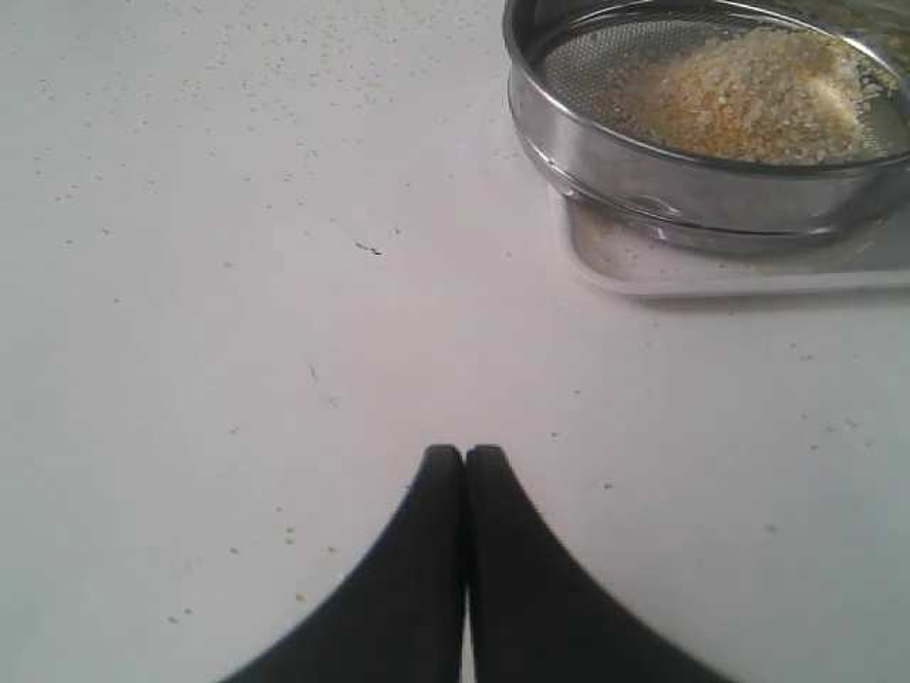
hand lateral shift for the grains @ column 748, row 100 ... 13.3 centimeters to the right
distance from fingertips to the sieve @ column 670, row 178 ... 18.8 centimeters
hand-cam up/down offset from the gripper's centerline to the grains @ column 748, row 100 ... 4.8 centimeters up
fingertip plane to the grains @ column 748, row 100 ... 23.5 centimeters
